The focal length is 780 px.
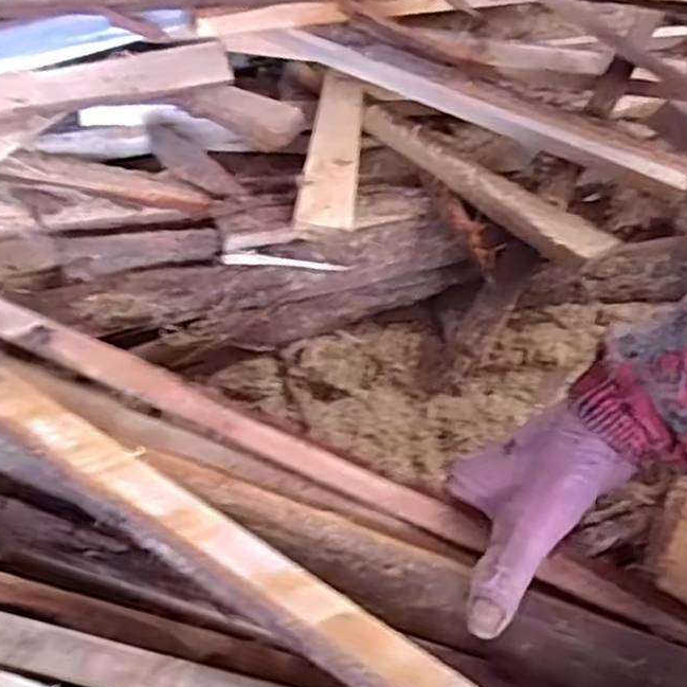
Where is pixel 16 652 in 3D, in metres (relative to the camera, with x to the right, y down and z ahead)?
(-0.152, 0.144, 0.387)

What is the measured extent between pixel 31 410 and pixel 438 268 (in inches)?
11.41

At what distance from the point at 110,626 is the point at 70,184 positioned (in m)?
0.326

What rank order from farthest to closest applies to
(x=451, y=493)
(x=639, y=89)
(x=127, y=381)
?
(x=639, y=89), (x=127, y=381), (x=451, y=493)

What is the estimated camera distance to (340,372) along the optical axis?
1.835 ft

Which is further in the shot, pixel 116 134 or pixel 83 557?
pixel 116 134

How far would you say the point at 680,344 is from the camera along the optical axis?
36.4cm

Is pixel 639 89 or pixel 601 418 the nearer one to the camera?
pixel 601 418

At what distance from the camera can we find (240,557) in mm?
396

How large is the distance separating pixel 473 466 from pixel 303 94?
0.381 meters

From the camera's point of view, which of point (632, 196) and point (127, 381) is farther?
point (632, 196)

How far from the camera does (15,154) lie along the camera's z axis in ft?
1.897

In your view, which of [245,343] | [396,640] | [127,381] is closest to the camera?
[396,640]

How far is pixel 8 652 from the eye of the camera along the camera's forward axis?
38.7 cm

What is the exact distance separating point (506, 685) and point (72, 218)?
439 millimetres

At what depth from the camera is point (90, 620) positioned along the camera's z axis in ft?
1.363

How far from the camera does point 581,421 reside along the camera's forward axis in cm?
38.4

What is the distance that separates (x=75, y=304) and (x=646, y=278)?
428 mm

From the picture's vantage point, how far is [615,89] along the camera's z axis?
593 mm

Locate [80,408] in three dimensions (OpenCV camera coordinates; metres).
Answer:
(-0.153, 0.037, 0.470)

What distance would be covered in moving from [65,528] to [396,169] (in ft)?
1.169

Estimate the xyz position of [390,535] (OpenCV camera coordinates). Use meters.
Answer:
(0.025, 0.101, 0.419)

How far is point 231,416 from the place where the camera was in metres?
0.456
